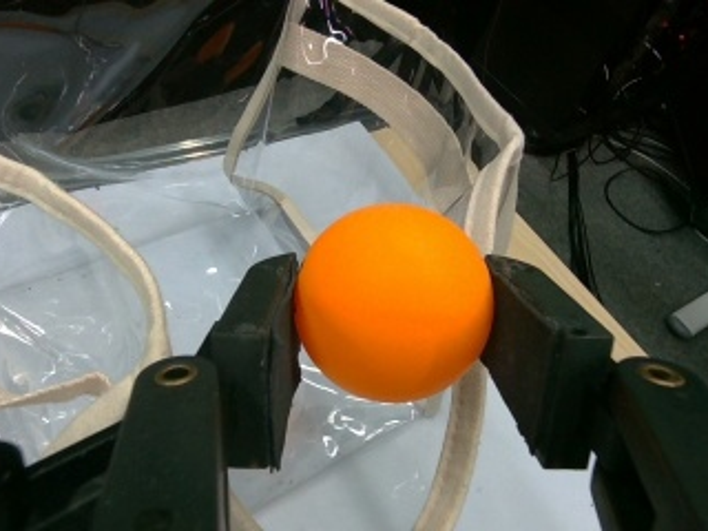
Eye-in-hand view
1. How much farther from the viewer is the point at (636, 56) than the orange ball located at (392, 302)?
approximately 140.8 centimetres
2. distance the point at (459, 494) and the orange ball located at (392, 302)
approximately 8.0 centimetres
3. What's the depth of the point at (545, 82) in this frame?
approximately 141.5 centimetres
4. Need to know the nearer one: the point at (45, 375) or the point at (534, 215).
the point at (45, 375)
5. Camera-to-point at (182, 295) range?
approximately 33.3 centimetres
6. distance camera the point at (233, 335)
approximately 7.0 centimetres
